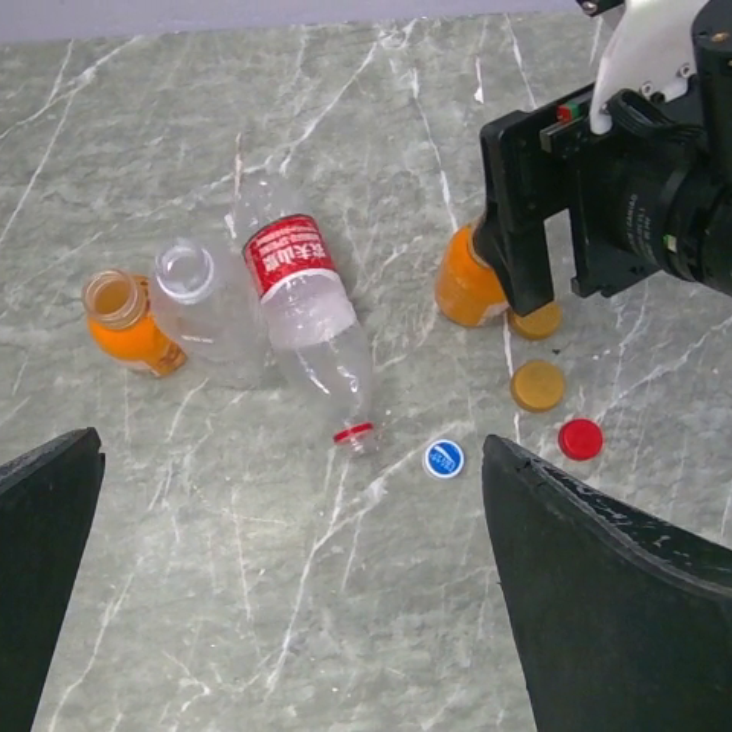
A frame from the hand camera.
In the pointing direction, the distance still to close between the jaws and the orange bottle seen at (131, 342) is 231 millimeters.
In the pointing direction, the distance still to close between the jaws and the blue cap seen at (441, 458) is 186 millimeters.
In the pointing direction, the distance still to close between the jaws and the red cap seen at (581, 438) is 200 millimeters.
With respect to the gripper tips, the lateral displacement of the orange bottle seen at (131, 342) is 129 millimeters to the left.
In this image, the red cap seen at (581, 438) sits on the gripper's right.
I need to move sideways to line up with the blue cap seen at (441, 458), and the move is 99 millimeters to the right.
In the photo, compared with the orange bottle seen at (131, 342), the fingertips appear lower.
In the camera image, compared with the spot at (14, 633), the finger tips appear higher.
